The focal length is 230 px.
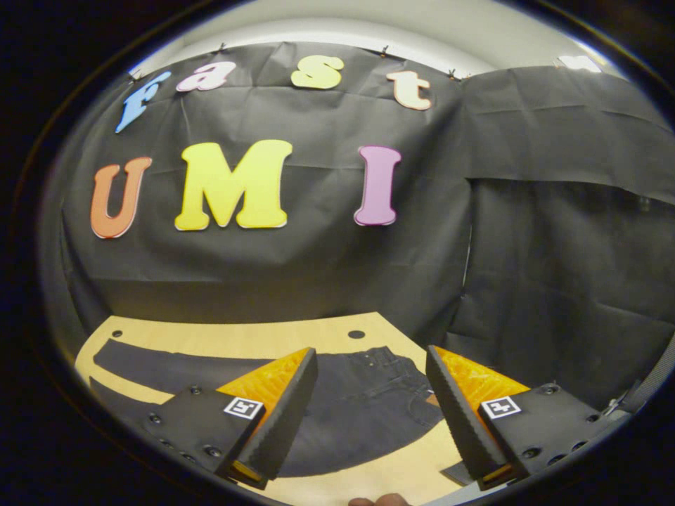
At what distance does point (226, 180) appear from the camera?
0.57 m

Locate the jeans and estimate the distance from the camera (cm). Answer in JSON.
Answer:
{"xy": [356, 414], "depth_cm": 29.3}

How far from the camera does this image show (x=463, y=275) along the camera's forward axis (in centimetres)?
85.0

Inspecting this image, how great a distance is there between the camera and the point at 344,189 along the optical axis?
671 millimetres

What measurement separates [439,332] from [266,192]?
37.30 inches

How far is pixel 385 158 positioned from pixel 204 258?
664 millimetres

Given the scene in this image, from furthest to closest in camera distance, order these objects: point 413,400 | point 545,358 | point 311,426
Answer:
1. point 545,358
2. point 413,400
3. point 311,426

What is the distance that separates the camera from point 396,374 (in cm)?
40.0

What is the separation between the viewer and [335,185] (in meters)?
0.67

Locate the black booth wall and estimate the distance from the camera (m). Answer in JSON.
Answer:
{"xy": [554, 245], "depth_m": 0.521}

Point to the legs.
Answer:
(146, 358)

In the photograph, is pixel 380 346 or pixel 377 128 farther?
pixel 377 128

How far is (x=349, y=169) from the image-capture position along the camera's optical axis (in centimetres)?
66.8

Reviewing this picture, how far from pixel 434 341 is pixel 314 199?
0.86 metres

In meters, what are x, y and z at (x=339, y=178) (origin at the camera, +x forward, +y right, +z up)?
(0.665, 0.000, 0.262)

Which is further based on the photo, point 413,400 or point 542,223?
point 542,223

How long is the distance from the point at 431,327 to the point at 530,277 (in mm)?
486

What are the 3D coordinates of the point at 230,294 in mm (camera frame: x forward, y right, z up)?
(649, -341, -142)

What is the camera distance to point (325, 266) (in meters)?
0.72

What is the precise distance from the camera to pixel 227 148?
0.56m
